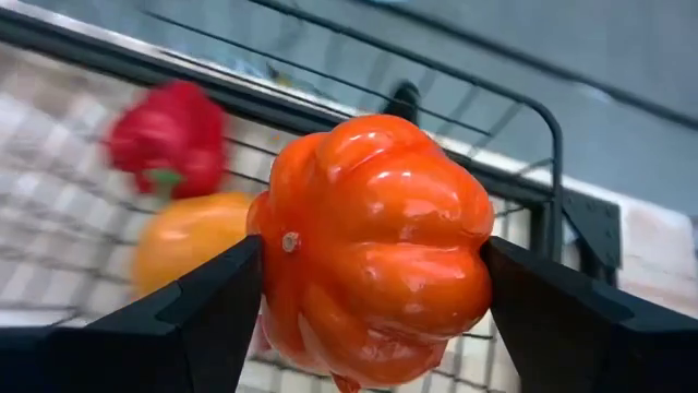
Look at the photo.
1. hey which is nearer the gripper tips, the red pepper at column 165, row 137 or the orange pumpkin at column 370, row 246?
The orange pumpkin.
